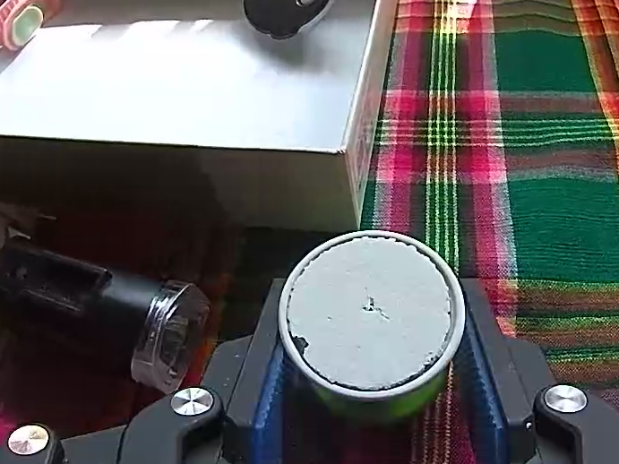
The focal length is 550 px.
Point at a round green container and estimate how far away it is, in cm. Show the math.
Pixel: (370, 335)
Opposite edges: (281, 291), (455, 354)
Apparent size = sqrt((455 - 281)^2 + (354 - 291)^2) = 185 px
Real size ≈ 3.4 cm
Distance = focal length * real size / apparent size = 550 * 3.4 / 185 = 10.1 cm
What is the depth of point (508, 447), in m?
0.071
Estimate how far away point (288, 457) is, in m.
0.115
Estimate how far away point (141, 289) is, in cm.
12.3
